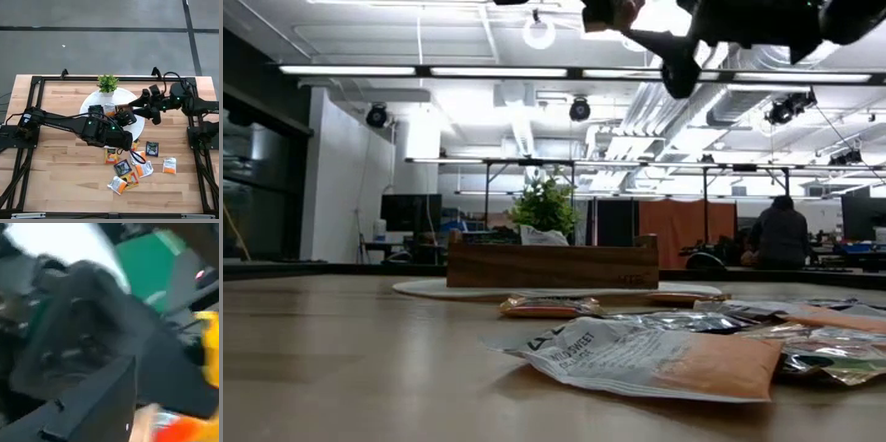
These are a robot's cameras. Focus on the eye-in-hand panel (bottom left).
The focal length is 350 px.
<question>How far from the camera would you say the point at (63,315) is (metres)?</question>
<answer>0.153 metres.</answer>
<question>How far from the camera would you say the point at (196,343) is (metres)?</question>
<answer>0.142 metres.</answer>
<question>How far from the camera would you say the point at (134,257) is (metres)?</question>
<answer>3.286 metres.</answer>
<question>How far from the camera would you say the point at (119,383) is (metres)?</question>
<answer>0.088 metres.</answer>
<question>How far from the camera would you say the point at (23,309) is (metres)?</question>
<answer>0.154 metres.</answer>
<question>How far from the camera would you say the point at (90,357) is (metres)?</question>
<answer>0.162 metres.</answer>
